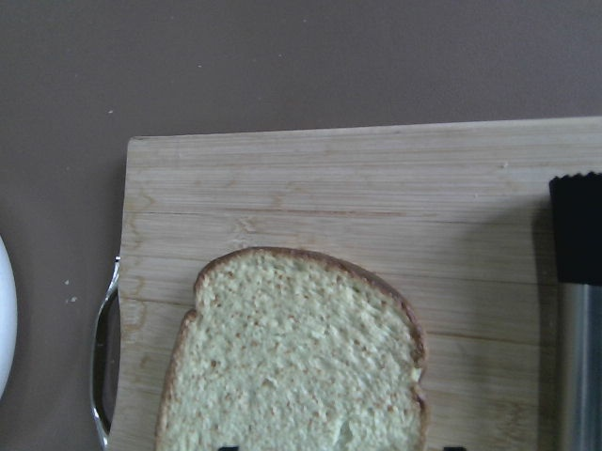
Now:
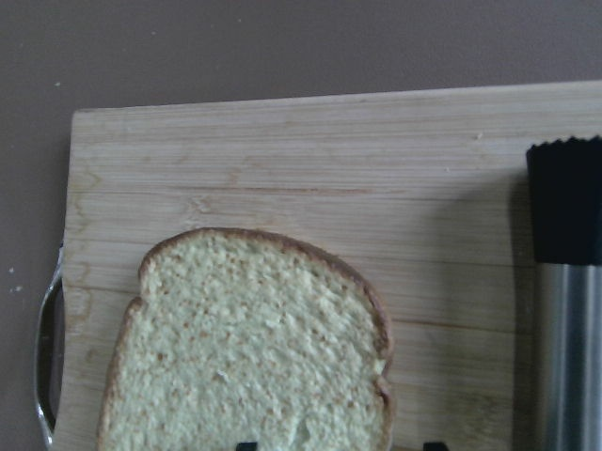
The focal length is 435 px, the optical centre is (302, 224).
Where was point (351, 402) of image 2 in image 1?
[390, 406]
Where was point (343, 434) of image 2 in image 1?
[383, 435]
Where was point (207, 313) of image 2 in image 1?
[257, 324]
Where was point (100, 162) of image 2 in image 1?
[153, 185]
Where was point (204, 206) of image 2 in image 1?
[250, 226]
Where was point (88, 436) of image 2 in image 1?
[142, 436]
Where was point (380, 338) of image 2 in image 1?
[417, 349]
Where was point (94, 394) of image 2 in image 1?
[147, 397]
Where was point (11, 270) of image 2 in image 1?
[67, 282]
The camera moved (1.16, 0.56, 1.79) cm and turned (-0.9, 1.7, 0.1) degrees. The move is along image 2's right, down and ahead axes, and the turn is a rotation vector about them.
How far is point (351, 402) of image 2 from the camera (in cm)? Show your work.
Same point in image 1: (390, 406)
Lens distortion: small
With the camera's turn undone = (390, 406) rotated by (0.9, -1.7, -0.1) degrees = (376, 397)
Shift in x = 376 − 351 = 25 px
Pixels from centre = 376 − 302 = 74 px
Depth = (focal length × move right − pixels from centre × move ahead) ÷ shift = (435 × 1.16 − 74 × 1.79) ÷ 25 = (504.6 − 132.46) ÷ 25 = 372.14 ÷ 25 = 14.9 cm
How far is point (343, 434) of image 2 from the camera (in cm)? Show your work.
Same point in image 1: (383, 435)
Lens distortion: small
With the camera's turn undone = (383, 435) rotated by (0.9, -1.7, -0.1) degrees = (370, 425)
Shift in x = 370 − 343 = 27 px
Pixels from centre = 370 − 302 = 68 px
Depth = (focal length × move right − pixels from centre × move ahead) ÷ shift = (435 × 1.16 − 68 × 1.79) ÷ 27 = (504.6 − 121.72) ÷ 27 = 382.88 ÷ 27 = 14.2 cm
